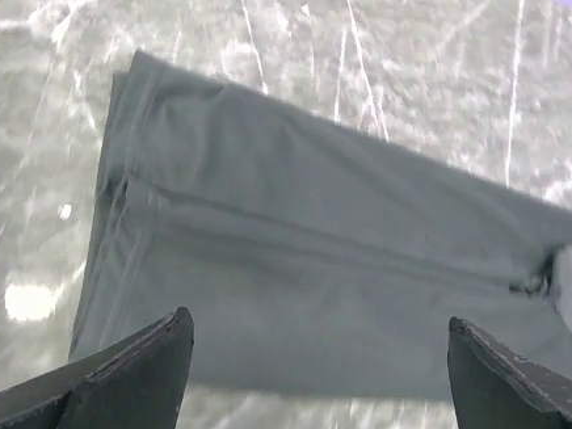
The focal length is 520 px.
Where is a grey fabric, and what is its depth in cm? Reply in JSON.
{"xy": [322, 249], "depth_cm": 39.5}
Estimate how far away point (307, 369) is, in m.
0.38
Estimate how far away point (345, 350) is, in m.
0.40
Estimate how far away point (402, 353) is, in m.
0.42
